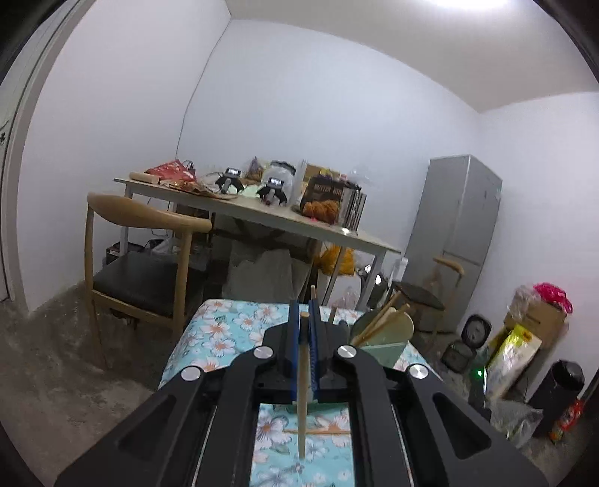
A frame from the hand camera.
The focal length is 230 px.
Q: What depth would a depth sensor at the camera report for the spot at [220, 114]? Tell me briefly.
A: Roughly 1.86 m.
Q: Tell me the distance from the viewpoint to the spot at [358, 240]. Tell me briefly.
A: Roughly 0.84 m from the viewpoint.
Q: please estimate depth for the spot at [372, 84]
Tell me briefly.
A: 1.86 m.
Q: Identify the one closer to the camera: the spot at [210, 64] or the spot at [485, 355]. Answer in a sentence.
A: The spot at [485, 355] is closer to the camera.
Q: Find the distance between the spot at [295, 420] and the spot at [220, 114]. Answer in a sentence.
A: I'd say 2.37 m.
Q: Along the viewing direction, how far away is the spot at [248, 248]? Tell me briefly.
A: Looks like 1.52 m.
